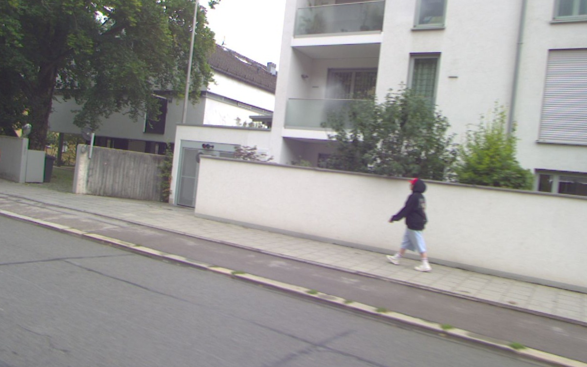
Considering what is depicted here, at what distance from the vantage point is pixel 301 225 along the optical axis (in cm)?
1130

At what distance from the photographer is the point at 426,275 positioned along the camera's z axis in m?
8.49

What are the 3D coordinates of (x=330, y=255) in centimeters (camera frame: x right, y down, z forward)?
(73, 135, 936)

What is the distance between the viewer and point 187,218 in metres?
12.5

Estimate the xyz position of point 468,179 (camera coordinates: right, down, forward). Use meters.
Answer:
(3.55, -0.07, 9.71)

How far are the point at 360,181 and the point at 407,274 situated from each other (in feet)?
9.10

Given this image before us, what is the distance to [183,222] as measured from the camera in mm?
11691

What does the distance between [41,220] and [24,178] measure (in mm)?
8453

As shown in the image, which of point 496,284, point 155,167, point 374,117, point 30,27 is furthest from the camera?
point 30,27

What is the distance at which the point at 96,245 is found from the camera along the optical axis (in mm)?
8464

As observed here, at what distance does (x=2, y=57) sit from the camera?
62.3ft

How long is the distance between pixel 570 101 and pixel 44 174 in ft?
57.7

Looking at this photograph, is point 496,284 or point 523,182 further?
point 523,182

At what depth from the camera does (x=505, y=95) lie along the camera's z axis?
12.3 meters

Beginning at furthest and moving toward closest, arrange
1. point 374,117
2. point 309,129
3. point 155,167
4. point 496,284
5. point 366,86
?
point 155,167
point 366,86
point 309,129
point 374,117
point 496,284

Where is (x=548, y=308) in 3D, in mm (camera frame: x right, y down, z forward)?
(3722, 1745, 6980)

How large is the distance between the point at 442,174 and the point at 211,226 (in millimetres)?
5567

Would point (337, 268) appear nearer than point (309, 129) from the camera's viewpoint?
Yes

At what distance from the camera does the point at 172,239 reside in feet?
31.5

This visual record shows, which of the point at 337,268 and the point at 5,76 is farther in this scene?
the point at 5,76

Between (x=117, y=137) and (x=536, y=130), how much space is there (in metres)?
28.2

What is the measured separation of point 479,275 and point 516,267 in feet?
2.36

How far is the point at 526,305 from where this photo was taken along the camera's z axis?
7.09 metres
